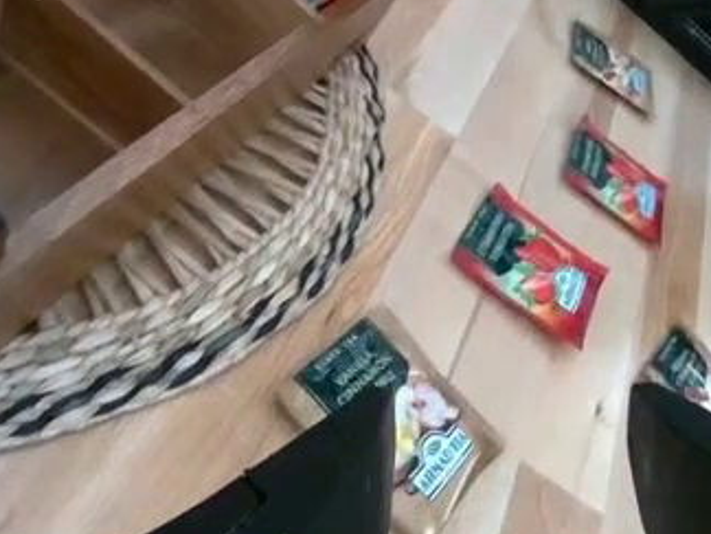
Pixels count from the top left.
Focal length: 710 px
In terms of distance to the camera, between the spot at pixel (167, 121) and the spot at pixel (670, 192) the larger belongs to the spot at pixel (670, 192).
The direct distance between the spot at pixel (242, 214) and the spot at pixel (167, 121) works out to 6.4 cm.
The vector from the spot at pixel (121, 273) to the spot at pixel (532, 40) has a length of 32.9 cm.
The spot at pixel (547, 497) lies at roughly 28.1 cm from the camera.
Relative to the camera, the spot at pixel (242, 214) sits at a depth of 27.8 cm.
